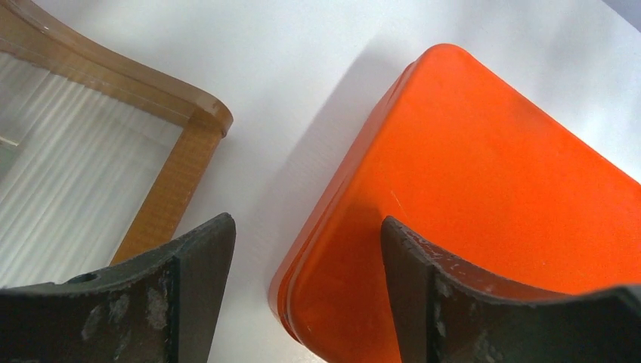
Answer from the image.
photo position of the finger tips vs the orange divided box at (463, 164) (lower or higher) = Lower
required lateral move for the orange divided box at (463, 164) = Right
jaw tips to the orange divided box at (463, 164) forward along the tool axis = 0.033 meters
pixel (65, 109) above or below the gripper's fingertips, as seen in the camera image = Above
